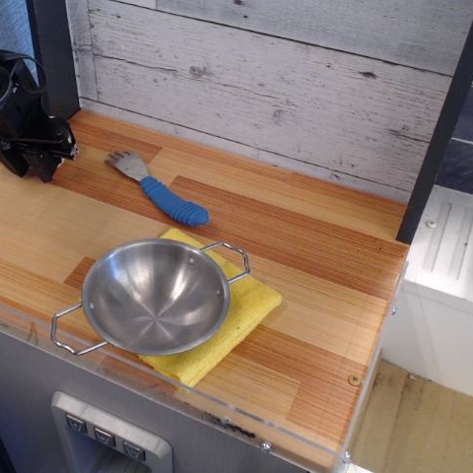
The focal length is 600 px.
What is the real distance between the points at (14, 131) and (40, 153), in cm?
2.8
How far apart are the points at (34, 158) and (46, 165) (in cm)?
1.2
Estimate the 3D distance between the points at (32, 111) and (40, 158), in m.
0.037
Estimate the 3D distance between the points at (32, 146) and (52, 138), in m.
0.027
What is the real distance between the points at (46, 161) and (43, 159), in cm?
0.5
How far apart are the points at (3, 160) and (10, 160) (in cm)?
0.6
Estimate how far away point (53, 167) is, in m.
0.523
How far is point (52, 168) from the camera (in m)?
0.521
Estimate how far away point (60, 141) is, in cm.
46.2
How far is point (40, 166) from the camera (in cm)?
49.5
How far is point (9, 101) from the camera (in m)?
0.445
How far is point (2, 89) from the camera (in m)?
0.430
